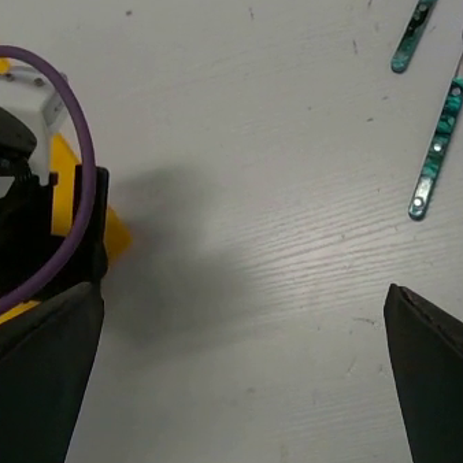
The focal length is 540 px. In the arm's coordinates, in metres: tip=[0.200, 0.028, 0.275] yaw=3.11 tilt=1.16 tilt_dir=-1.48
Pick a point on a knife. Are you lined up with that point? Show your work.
Knife: at (415, 26)
Where the gripper would land if it went straight down: (354, 349)
Error right in the picture ≈ 0.061 m
Error up in the picture ≈ 0.257 m
Picture right, in the arm's axes = (cos(yaw), sin(yaw)) = (cos(3.11), sin(3.11)) = (-1.000, 0.032)
Picture up, in the arm's axes = (-sin(yaw), cos(yaw)) = (-0.032, -1.000)
Move = error right × picture right + error up × picture up = 0.061 × (-1.000, 0.032) + 0.257 × (-0.032, -1.000) = (-0.069, -0.255) m
New position = tip + move = (0.200, 0.028) + (-0.069, -0.255) = (0.131, -0.227) m
Distance to move = √((-0.069)² + (-0.255)²) = 0.264 m
Lined up (within 0.02 m)? 0.264 ≥ 0.02, so no
